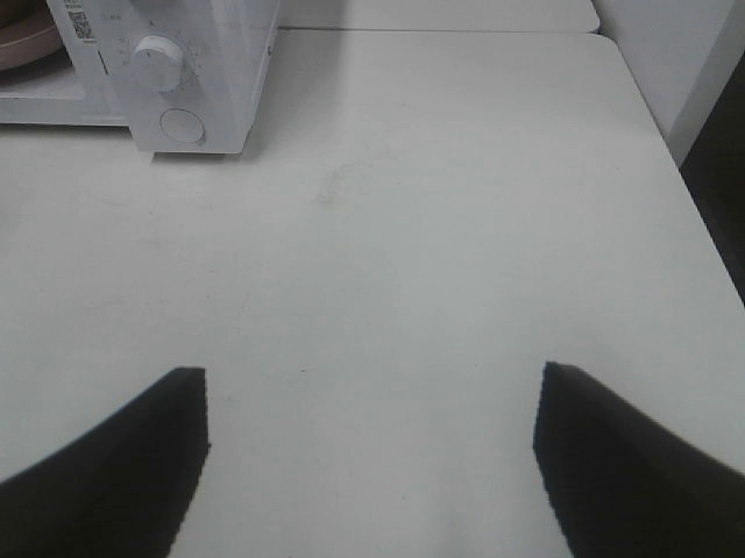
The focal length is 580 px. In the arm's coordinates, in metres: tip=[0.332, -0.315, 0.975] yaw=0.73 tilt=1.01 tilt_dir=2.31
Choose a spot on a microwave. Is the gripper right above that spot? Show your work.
Microwave: at (171, 70)
Going straight down, the gripper lands: below the image
Error right in the image ≈ -0.143 m
Error up in the image ≈ 0.326 m
Image right, in the arm's axes = (cos(yaw), sin(yaw)) = (cos(0.73), sin(0.73)) = (0.745, 0.667)
Image up, in the arm's axes = (-sin(yaw), cos(yaw)) = (-0.667, 0.745)
Move = error right * image right + error up * image up = -0.143 * (0.745, 0.667) + 0.326 * (-0.667, 0.745) = (-0.324, 0.147) m
Target = tip + move = (0.332, -0.315) + (-0.324, 0.147) = (0.008, -0.168) m
Distance to move = sqrt((-0.324)^2 + 0.147^2) = 0.356 m
Lined up (within 0.02 m)? 0.356 >= 0.02, so no
